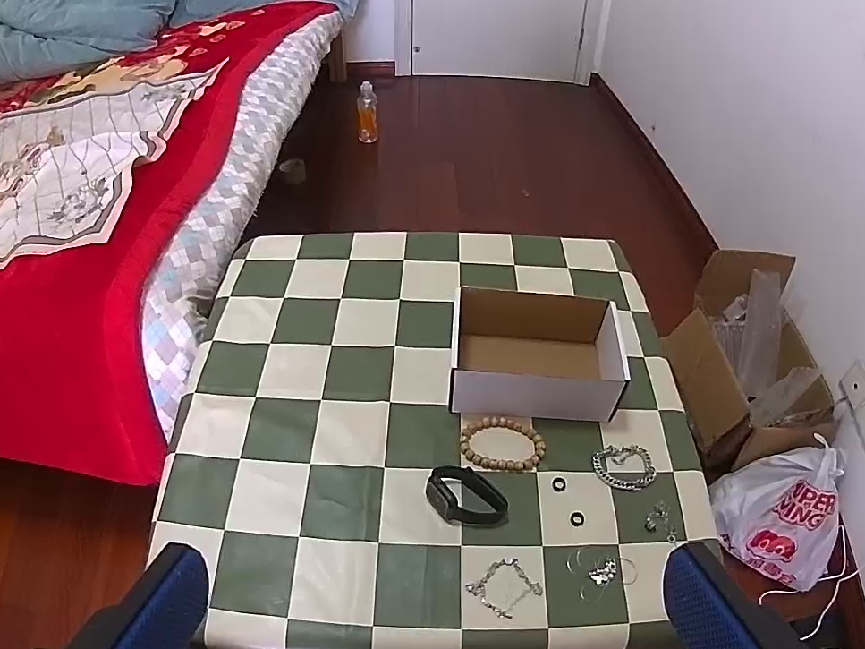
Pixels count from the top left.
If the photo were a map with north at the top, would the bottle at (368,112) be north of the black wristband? Yes.
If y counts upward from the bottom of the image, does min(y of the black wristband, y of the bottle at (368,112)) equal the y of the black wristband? Yes.
